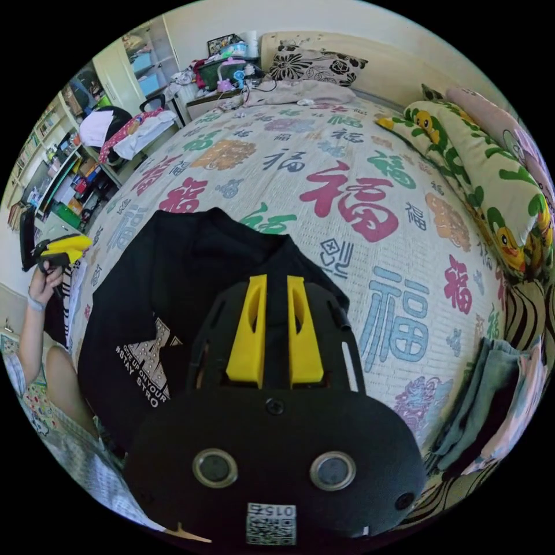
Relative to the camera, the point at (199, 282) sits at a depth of 217 mm.
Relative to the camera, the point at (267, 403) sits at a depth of 46 mm.
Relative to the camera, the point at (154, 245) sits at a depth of 248 mm.
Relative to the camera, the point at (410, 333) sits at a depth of 177 mm.
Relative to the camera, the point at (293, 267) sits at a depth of 209 mm.
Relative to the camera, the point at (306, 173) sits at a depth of 272 mm.
